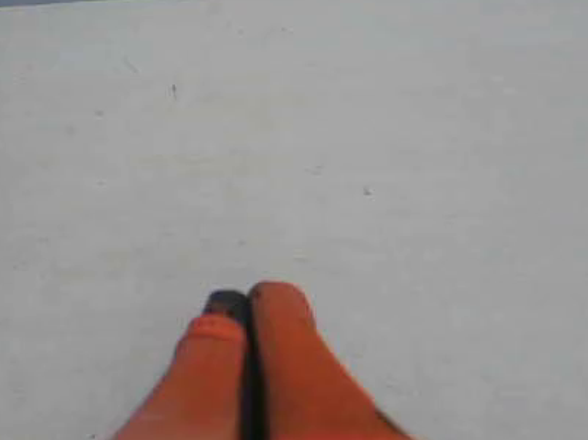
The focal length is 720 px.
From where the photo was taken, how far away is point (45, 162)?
0.464m

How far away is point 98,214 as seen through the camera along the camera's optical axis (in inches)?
16.59

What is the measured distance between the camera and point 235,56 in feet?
1.851

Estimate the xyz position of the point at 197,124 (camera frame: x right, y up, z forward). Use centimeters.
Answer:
(-6.7, 6.6, 49.1)

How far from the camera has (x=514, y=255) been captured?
386mm

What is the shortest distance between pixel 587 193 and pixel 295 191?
16.4 centimetres

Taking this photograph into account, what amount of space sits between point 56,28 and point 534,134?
0.413 meters

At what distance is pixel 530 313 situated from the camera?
1.171 feet

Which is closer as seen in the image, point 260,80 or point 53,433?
point 53,433

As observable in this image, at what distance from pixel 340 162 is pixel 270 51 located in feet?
0.524

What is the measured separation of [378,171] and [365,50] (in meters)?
0.157

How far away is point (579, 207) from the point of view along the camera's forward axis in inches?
16.24

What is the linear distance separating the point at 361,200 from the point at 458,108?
0.389ft

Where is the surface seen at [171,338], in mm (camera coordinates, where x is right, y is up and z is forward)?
(-59, -57, 350)

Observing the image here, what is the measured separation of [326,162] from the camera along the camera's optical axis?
0.452 metres

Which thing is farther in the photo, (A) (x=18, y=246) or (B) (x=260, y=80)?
(B) (x=260, y=80)

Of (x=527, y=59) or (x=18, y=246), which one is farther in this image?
(x=527, y=59)

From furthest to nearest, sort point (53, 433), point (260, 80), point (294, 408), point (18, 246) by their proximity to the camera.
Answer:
point (260, 80) → point (18, 246) → point (53, 433) → point (294, 408)

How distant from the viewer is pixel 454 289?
369 millimetres

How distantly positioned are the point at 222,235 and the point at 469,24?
30.8 centimetres

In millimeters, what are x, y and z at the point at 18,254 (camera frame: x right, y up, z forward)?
(-154, -19, 398)

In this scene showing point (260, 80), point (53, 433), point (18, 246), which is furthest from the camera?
point (260, 80)

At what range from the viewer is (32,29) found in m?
0.620
